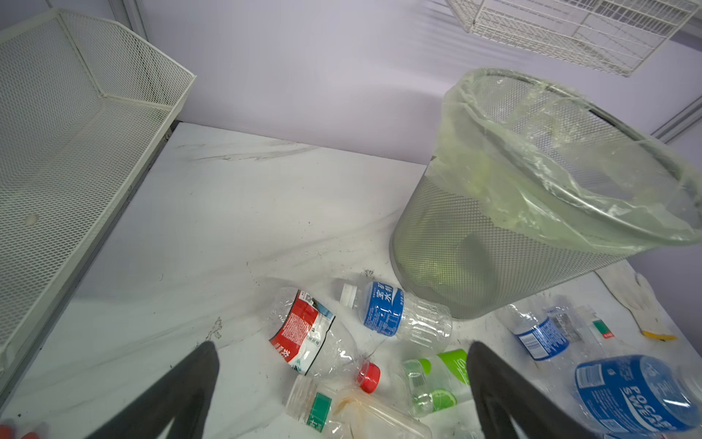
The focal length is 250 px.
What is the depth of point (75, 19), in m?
0.281
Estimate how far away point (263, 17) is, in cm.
43.2
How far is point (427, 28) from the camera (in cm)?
45.2
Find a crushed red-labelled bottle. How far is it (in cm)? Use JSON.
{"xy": [310, 339], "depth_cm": 32.1}
